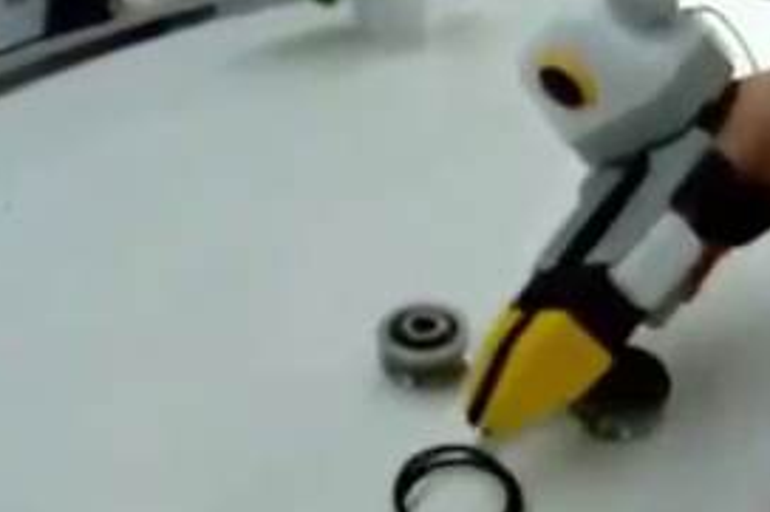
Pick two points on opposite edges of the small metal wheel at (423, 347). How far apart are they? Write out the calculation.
True span ≈ 3.8 cm
Endpoints: (423, 304), (423, 386)
Span in pixels = 386 - 304 = 82 px
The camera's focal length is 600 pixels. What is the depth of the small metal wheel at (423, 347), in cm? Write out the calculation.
Distance = focal length × true span / span in pixels = 600 × 3.8 / 82 = 27.8 cm
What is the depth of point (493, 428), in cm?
20.5
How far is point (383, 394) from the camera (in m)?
0.26
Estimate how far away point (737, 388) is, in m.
0.24
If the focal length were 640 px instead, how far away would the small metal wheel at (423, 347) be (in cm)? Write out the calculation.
Distance = focal length × true span / span in pixels = 640 × 3.8 / 82 = 29.7 cm
